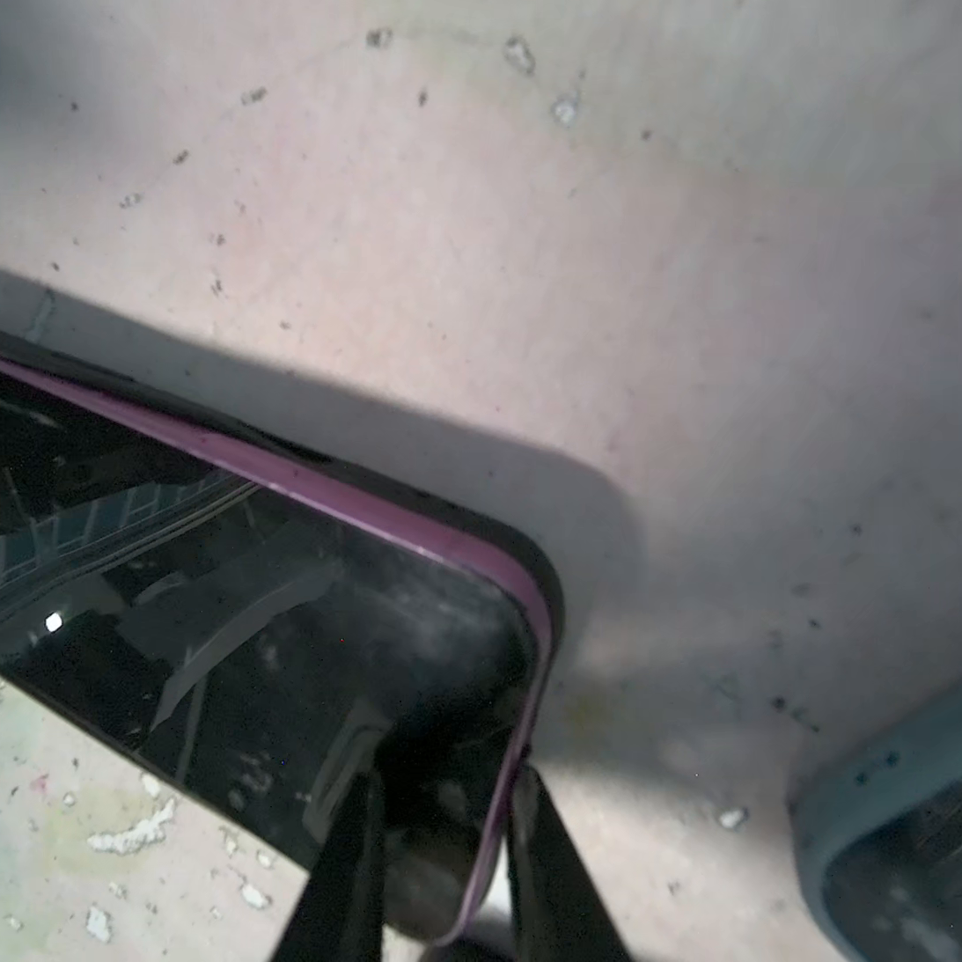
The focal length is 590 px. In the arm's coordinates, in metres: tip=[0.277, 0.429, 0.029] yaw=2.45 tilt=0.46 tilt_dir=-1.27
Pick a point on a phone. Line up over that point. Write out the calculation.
Phone: at (172, 591)
Where the gripper would land: (430, 797)
Error right in the image: about -0.048 m
Error up in the image: about 0.025 m
Image right, in the arm's axes = (cos(yaw), sin(yaw)) = (cos(2.45), sin(2.45)) = (-0.770, 0.638)
Image up, in the arm's axes = (-sin(yaw), cos(yaw)) = (-0.638, -0.770)
Move = error right * image right + error up * image up = -0.048 * (-0.770, 0.638) + 0.025 * (-0.638, -0.770) = (0.021, -0.050) m
New position = tip + move = (0.277, 0.429) + (0.021, -0.050) = (0.298, 0.379) m
Length of the move = sqrt(0.021^2 + (-0.050)^2) = 0.054 m
Lined up already (within 0.02 m)? 0.054 >= 0.02, so no
